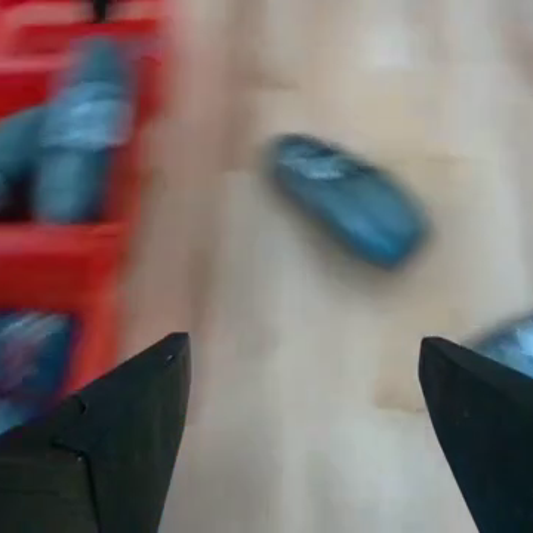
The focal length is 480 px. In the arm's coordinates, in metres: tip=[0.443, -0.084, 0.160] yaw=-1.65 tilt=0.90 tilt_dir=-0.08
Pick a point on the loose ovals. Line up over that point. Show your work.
Loose ovals: at (348, 199)
Spot straight below the gripper: (284, 464)
Error right in the image ≈ 0.034 m
Error up in the image ≈ 0.119 m
Image right, in the arm's axes = (cos(yaw), sin(yaw)) = (cos(-1.65), sin(-1.65)) = (-0.079, -0.997)
Image up, in the arm's axes = (-sin(yaw), cos(yaw)) = (0.997, -0.079)
Move = error right × image right + error up × image up = 0.034 × (-0.079, -0.997) + 0.119 × (0.997, -0.079) = (0.116, -0.043) m
New position = tip + move = (0.443, -0.084) + (0.116, -0.043) = (0.559, -0.127) m
Length of the move = √(0.116² + (-0.043)²) = 0.124 m
Lined up already (within 0.02 m)? 0.124 ≥ 0.02, so no
